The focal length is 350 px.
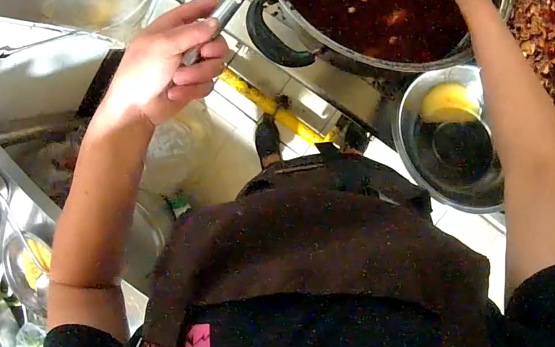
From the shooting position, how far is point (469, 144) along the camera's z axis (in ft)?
1.84

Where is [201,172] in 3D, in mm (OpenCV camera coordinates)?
(-253, -1, 1145)

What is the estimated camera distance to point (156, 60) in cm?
25.2

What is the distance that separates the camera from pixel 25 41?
70.7cm

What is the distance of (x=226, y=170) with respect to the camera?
4.046ft

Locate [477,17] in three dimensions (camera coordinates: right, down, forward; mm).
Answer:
(222, -175, 319)

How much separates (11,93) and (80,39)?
0.30m

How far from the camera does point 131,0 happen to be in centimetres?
113.0

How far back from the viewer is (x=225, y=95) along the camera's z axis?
1.34 meters

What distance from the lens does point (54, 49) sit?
34.10 inches

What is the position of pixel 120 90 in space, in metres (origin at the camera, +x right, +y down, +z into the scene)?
(-0.127, -0.063, 0.255)

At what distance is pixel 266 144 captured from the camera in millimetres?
1331

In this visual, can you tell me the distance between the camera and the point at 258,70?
4.304 feet
